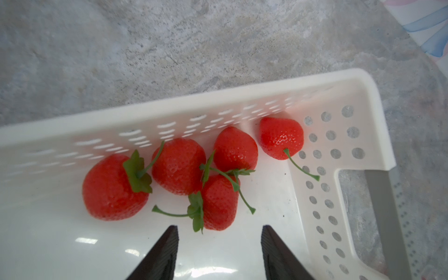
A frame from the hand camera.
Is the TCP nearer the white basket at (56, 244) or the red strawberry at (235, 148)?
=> the red strawberry
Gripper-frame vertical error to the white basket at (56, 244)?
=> down by 2.1 cm
